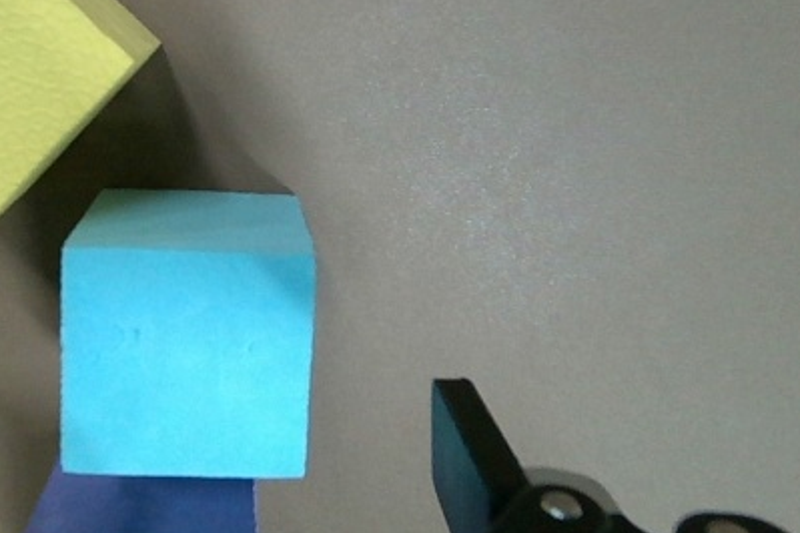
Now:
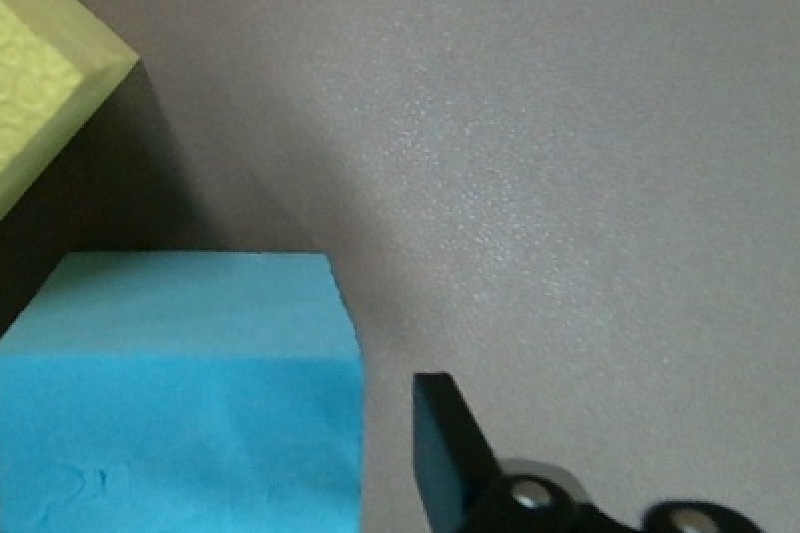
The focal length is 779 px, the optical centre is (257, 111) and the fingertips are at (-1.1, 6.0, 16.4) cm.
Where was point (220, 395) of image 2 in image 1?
[219, 280]
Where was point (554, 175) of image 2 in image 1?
[471, 140]
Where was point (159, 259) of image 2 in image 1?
[172, 194]
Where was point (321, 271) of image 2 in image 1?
[293, 206]
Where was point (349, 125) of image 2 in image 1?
[318, 98]
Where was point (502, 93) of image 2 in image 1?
[433, 77]
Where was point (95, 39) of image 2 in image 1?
[134, 32]
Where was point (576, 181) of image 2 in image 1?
[488, 145]
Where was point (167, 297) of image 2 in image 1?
[178, 218]
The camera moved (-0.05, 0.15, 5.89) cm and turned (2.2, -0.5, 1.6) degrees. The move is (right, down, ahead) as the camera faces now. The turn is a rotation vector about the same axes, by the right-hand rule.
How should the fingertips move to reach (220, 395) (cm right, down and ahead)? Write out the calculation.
Same point in image 1: (219, 280)
Lens distortion: small
With the camera's turn undone = (219, 280) rotated by (-2.2, 0.5, -1.6) degrees = (231, 312)
Parallax in y = 312 − 395 = -83 px
Pixels from centre = 312 − 111 = 201 px
Depth = (focal length × move down − pixels from centre × move ahead) ÷ parallax = (779 × 0.15 − 201 × 5.89) ÷ (-83) = (116.85 − 1183.89) ÷ (-83) = -1067.04 ÷ (-83) = 12.9 cm
Right of the camera = (x − centre x) × depth ÷ focal length = (220 − 257) × 12.9 ÷ 779 = -0.6 cm
Down from the camera = (y − centre y) × depth ÷ focal length = (395 − 111) × 12.9 ÷ 779 = 4.7 cm
From the fingertips = (right, down, depth) − fingertips = (-0.6, 4.7, 12.9) − (-1.1, 6.0, 16.4) = (0.5, -1.3, -3.5) cm
Would the fingertips close on that exact spot? maybe
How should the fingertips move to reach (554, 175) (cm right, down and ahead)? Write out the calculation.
Same point in image 1: (471, 140)
Lens distortion: small
With the camera's turn undone = (471, 140) rotated by (-2.2, 0.5, -1.6) degrees = (480, 164)
Parallax in x = 480 − 554 = -74 px
Pixels from centre = 480 − 257 = 223 px
Depth = (focal length × move right − pixels from centre × move ahead) ÷ parallax = (779 × (-0.05) − 223 × 5.89) ÷ (-74) = (-38.95 − 1313.47) ÷ (-74) = -1352.42 ÷ (-74) = 18.3 cm
Right of the camera = (x − centre x) × depth ÷ focal length = (554 − 257) × 18.3 ÷ 779 = 7.0 cm
Down from the camera = (y − centre y) × depth ÷ focal length = (175 − 111) × 18.3 ÷ 779 = 1.5 cm
From the fingertips = (right, down, depth) − fingertips = (7.0, 1.5, 18.3) − (-1.1, 6.0, 16.4) = (8.1, -4.5, 1.9) cm
Would the fingertips close on that exact spot? no
